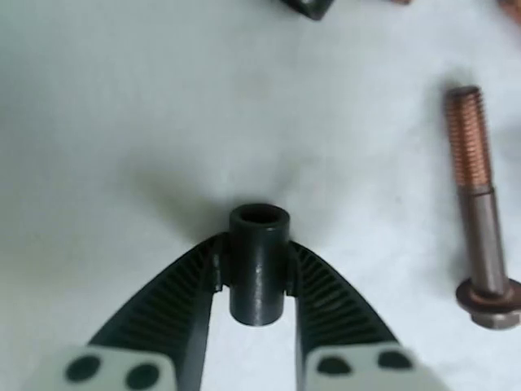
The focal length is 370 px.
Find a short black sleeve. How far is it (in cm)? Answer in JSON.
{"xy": [260, 236], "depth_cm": 11.2}
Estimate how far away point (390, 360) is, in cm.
7.8
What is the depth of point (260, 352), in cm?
15.5
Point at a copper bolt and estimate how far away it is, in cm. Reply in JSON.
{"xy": [481, 211], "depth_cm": 11.4}
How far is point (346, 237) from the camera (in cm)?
13.2
